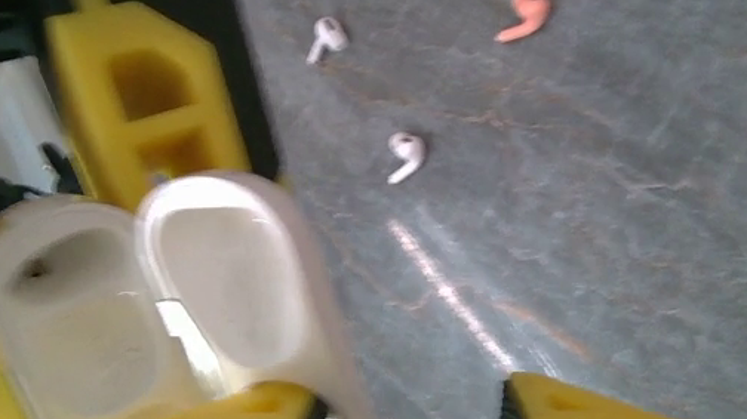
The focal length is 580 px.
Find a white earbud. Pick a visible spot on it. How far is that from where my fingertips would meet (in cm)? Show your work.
Where the fingertips would meet: at (414, 399), depth: about 9.3 cm
White earbud: at (408, 145), depth: about 33.6 cm
Ahead = object depth - fingertip depth = 33.6 - 9.3 = 24.3 cm
Right of the fingertips: about -0.3 cm
Down from the fingertips: about -5.6 cm
Straight-line distance = sqrt(ahead^2 + right^2 + down^2) = sqrt(24.3^2 + (-0.3)^2 + (-5.6)^2) = 24.9 cm
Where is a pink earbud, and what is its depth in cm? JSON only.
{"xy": [529, 2], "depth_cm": 29.5}
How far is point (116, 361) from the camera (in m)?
0.08
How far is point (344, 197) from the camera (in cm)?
37.5
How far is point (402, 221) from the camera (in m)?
0.35
